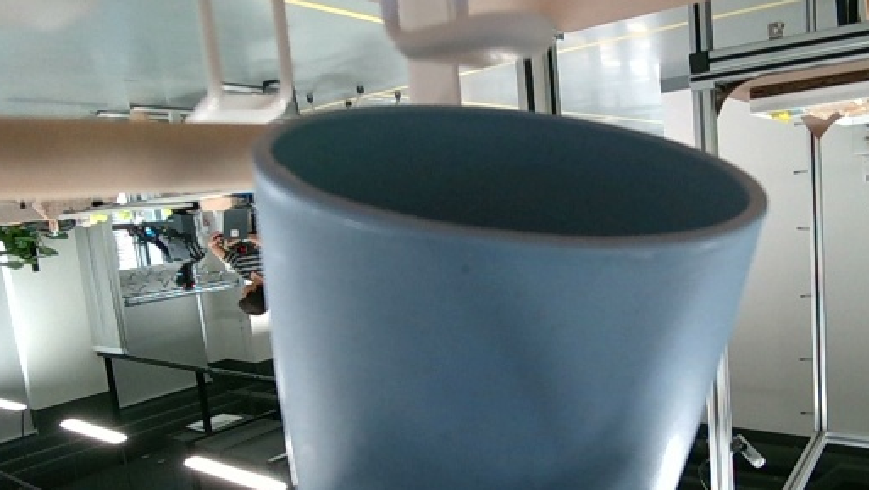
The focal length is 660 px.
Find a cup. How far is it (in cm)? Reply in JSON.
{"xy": [507, 287], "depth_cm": 7.3}
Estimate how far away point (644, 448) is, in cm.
9.2
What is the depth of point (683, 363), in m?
0.09
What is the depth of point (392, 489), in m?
0.09
